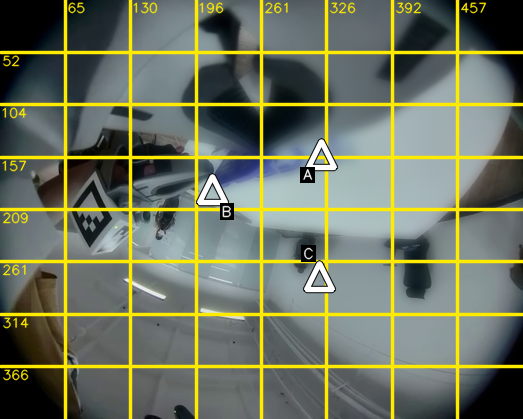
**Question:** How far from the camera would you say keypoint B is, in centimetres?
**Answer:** about 44 centimeters

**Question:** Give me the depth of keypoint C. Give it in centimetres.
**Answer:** about 267 centimeters

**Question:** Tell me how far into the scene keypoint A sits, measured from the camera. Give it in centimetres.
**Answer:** about 14 centimeters

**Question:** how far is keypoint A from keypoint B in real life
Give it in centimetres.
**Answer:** about 40 centimeters

